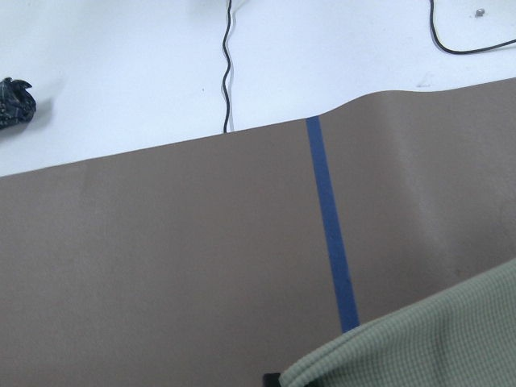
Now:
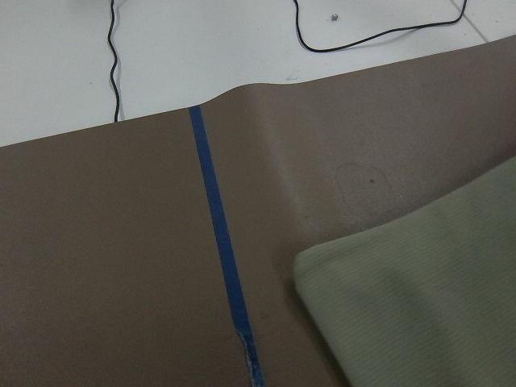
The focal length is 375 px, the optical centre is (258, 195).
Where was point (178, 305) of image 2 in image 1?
[282, 357]
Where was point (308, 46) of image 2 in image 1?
[445, 47]
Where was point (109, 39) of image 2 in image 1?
[224, 44]
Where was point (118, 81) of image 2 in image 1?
[229, 88]
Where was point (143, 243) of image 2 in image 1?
[245, 274]
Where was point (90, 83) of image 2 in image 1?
[203, 89]
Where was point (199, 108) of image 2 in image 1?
[318, 119]
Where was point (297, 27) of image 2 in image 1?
[432, 25]
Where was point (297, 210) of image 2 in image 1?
[439, 254]
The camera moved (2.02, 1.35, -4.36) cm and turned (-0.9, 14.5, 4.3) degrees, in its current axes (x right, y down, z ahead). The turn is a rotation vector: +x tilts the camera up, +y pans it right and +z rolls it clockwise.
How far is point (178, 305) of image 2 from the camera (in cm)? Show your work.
In image 1: (282, 357)
Lens distortion: small
Corrected for the turn = (282, 357) rotated by (0.9, -14.5, -4.3) degrees = (199, 353)
Shift in y = 353 - 305 = 48 px
Pixels from centre = 353 - 195 = 158 px
Depth = (focal length * move down - pixels from centre * move ahead) / shift = (375 * 1.35 - 158 * (-4.36)) / 48 = (506.25 - (-688.88)) / 48 = 1195.13 / 48 = 24.9 cm
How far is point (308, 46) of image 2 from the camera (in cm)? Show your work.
In image 1: (445, 47)
Lens distortion: small
Corrected for the turn = (445, 47) rotated by (0.9, -14.5, -4.3) degrees = (328, 43)
Shift in x = 328 - 308 = 20 px
Pixels from centre = 328 - 258 = 70 px
Depth = (focal length * move right - pixels from centre * move ahead) / shift = (375 * 2.02 - 70 * (-4.36)) / 20 = (757.5 - (-305.2)) / 20 = 1062.7 / 20 = 53.1 cm
